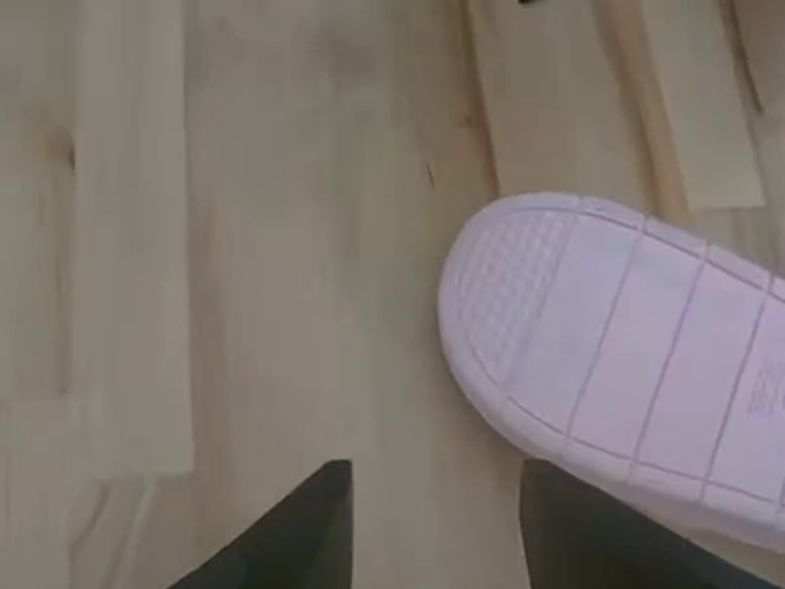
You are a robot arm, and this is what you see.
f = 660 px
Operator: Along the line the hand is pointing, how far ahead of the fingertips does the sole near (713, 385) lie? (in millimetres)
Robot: 117 mm along the approach axis.
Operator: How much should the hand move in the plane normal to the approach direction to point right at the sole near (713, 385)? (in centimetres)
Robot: You'd move 10.5 cm right and 3.0 cm down.
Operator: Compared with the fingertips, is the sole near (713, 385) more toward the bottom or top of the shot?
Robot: The sole near (713, 385) is closer to the top edge than the fingertips.
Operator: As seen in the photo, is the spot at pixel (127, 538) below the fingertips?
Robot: Yes.
